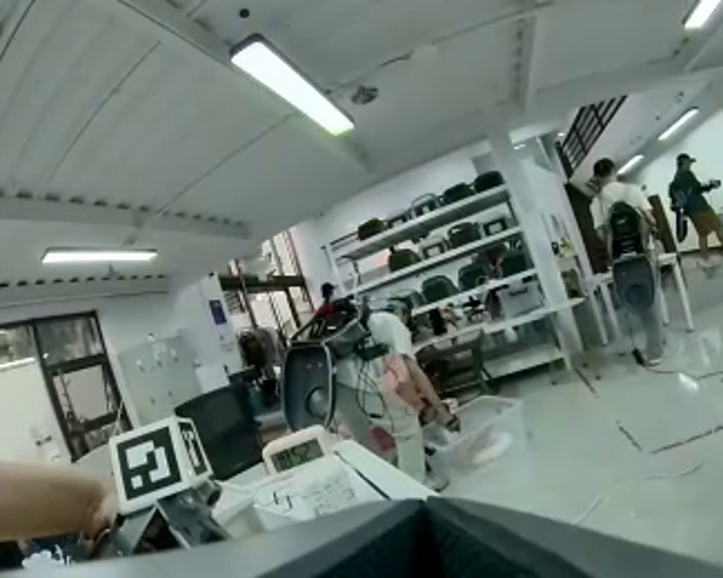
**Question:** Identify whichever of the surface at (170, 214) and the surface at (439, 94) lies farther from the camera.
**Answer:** surface at (170, 214)

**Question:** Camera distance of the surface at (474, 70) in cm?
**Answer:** 261

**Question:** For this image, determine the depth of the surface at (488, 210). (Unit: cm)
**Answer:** 329

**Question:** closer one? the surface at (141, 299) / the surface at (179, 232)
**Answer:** surface at (179, 232)

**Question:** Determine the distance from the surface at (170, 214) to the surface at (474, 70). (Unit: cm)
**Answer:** 335

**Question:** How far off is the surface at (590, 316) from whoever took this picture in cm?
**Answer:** 295

